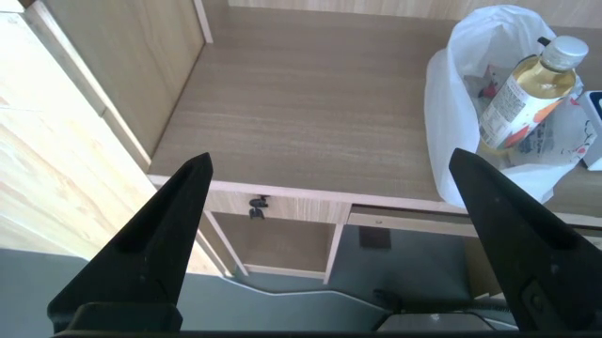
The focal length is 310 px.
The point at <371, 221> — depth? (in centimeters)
Approx. 54.5cm.
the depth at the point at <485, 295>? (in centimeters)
Approx. 93.6cm.
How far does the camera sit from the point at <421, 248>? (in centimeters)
Approx. 110.1cm.
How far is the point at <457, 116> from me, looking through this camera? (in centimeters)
Approx. 37.5cm.
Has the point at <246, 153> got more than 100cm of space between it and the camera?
No.
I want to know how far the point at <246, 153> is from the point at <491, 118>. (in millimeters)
Approx. 362mm.
